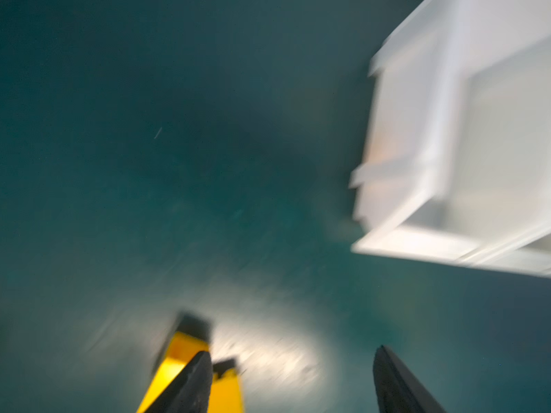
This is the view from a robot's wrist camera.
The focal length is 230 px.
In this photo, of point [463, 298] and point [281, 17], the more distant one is point [463, 298].
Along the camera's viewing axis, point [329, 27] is 0.190 meters out.
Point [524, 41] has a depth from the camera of 0.169 meters.
